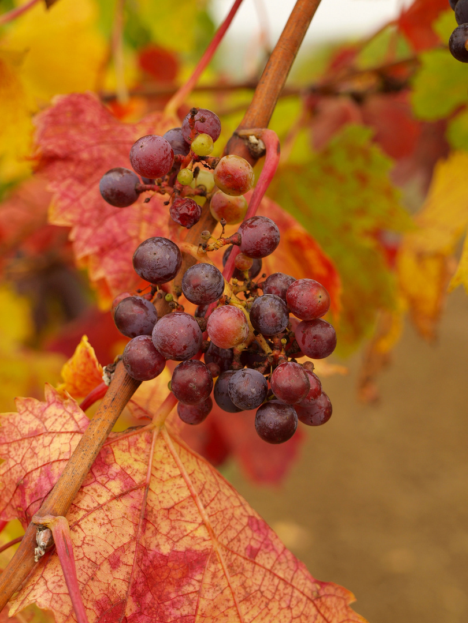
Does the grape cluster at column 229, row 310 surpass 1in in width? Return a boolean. True
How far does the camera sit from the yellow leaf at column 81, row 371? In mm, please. The yellow leaf at column 81, row 371 sits about 234mm away.
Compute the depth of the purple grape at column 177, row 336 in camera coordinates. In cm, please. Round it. That's 19cm.
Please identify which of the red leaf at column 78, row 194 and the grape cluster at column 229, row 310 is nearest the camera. The grape cluster is nearer.
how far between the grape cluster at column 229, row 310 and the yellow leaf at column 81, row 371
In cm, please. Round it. Just about 7cm.
